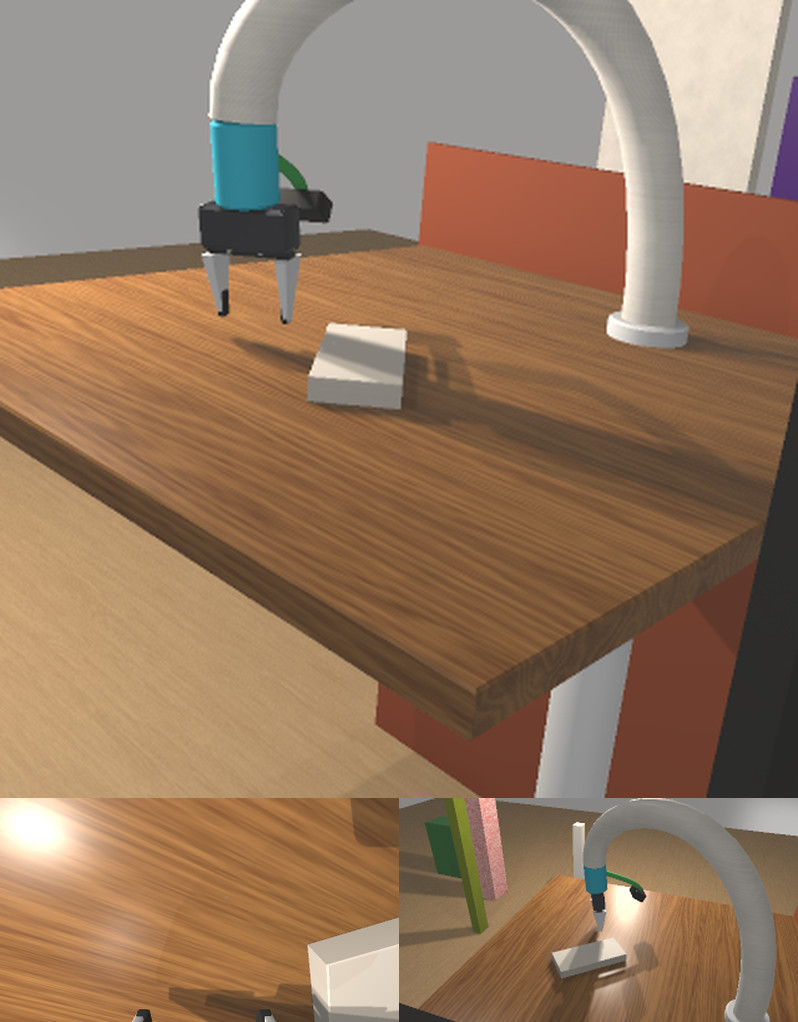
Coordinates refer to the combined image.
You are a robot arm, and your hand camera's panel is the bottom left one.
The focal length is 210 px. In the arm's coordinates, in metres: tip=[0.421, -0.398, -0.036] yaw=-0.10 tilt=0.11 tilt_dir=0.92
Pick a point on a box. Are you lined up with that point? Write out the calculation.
Box: pixel (381, 1005)
Where the gripper would land: (202, 988)
Error right in the image ≈ 0.110 m
Error up in the image ≈ 0.000 m
Image right, in the arm's axes = (cos(yaw), sin(yaw)) = (cos(-0.10), sin(-0.10)) = (0.995, -0.100)
Image up, in the arm's axes = (-sin(yaw), cos(yaw)) = (0.100, 0.995)
Move = error right × image right + error up × image up = 0.110 × (0.995, -0.100) + 0.000 × (0.100, 0.995) = (0.109, -0.011) m
Target = tip + move = (0.421, -0.398) + (0.109, -0.011) = (0.530, -0.409) m
Distance to move = √(0.109² + (-0.011)²) = 0.110 m
Lined up (within 0.02 m)? 0.110 ≥ 0.02, so no
